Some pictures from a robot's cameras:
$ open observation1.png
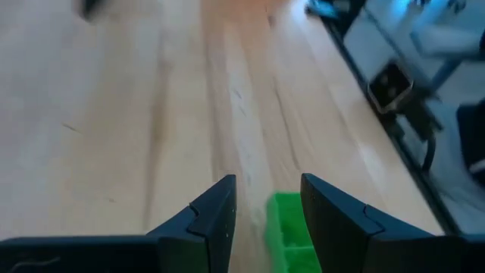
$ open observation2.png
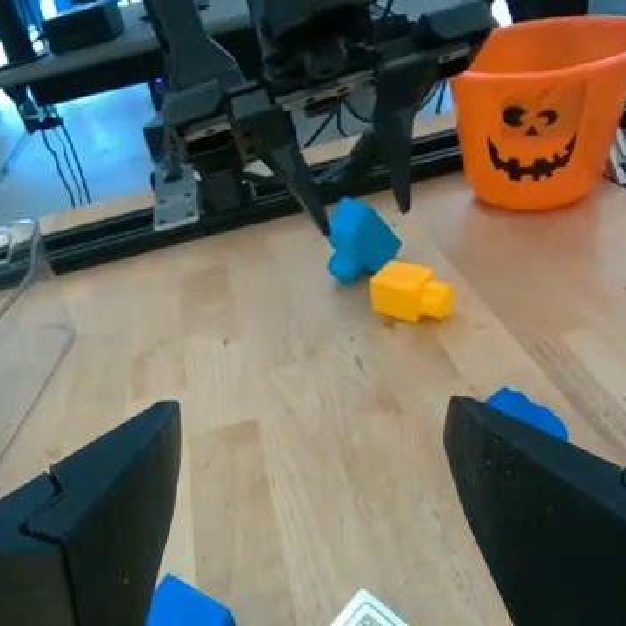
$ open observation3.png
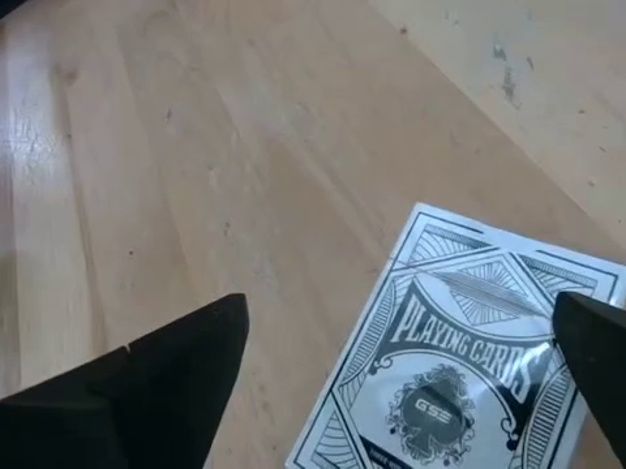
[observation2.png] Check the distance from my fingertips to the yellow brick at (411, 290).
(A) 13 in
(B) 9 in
(A) 13 in
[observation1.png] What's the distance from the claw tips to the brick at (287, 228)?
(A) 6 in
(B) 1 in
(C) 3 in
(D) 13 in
(C) 3 in
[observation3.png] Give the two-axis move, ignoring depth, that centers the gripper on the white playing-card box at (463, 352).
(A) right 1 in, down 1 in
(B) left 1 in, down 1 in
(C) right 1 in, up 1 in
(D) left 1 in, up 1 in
(A) right 1 in, down 1 in
